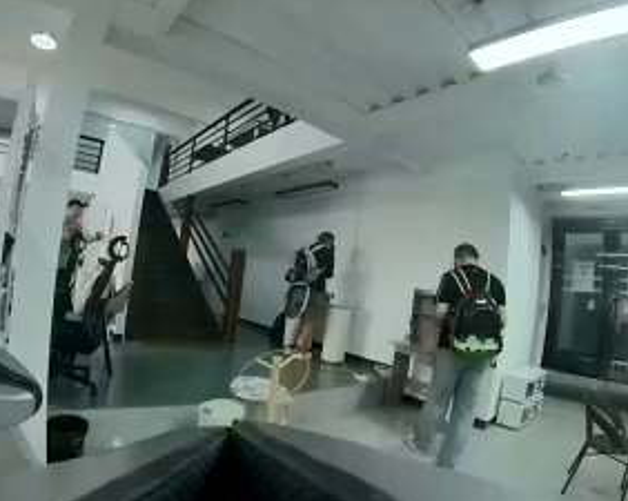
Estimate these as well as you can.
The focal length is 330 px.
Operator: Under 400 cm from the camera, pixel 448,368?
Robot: Yes.
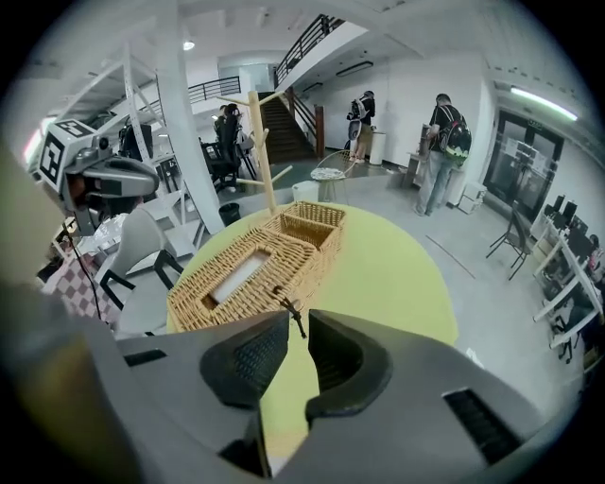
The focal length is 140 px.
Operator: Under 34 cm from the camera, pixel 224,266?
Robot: Yes.
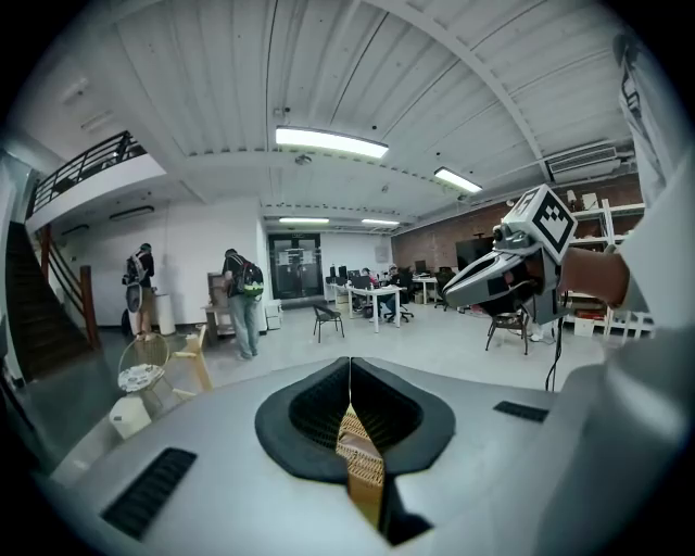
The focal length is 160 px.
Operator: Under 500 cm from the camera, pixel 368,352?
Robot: Yes.
